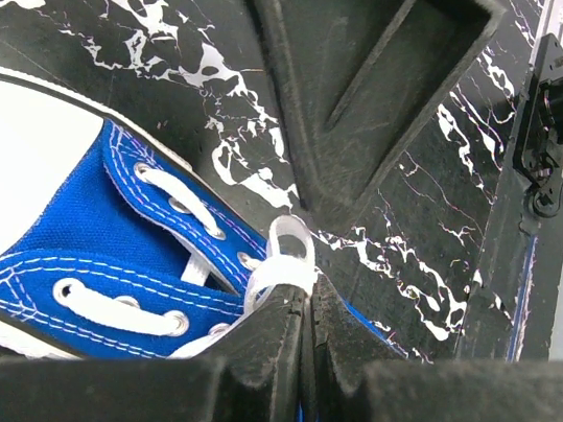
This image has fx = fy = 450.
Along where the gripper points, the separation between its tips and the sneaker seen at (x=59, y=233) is 0.5 cm.
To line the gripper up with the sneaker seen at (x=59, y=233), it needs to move 7.6 cm left.
